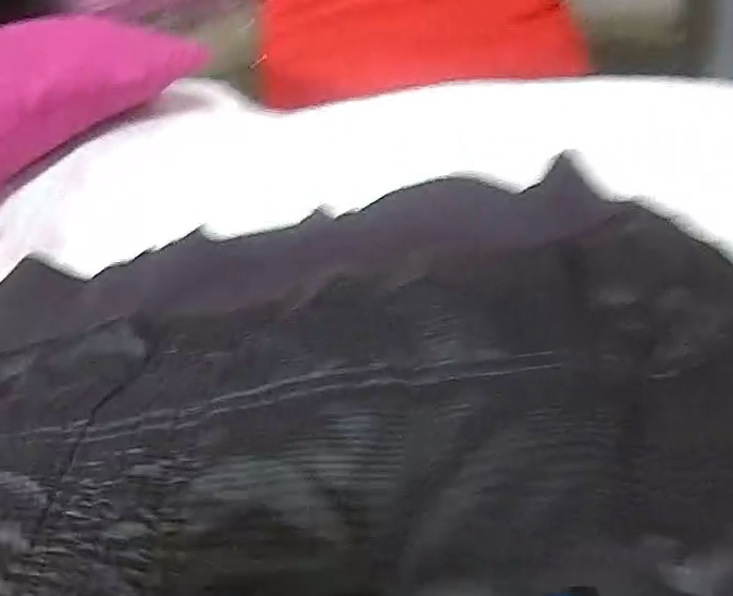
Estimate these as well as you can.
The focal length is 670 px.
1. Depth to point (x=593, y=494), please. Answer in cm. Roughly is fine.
It's about 17 cm away.
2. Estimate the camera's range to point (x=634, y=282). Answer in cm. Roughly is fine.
About 25 cm from the camera.
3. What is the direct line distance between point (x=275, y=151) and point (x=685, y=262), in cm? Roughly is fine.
approx 44 cm
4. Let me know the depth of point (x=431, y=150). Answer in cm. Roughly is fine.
54 cm from the camera.
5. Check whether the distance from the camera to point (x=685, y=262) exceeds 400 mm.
no
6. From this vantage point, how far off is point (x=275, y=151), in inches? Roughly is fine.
24 in from the camera.
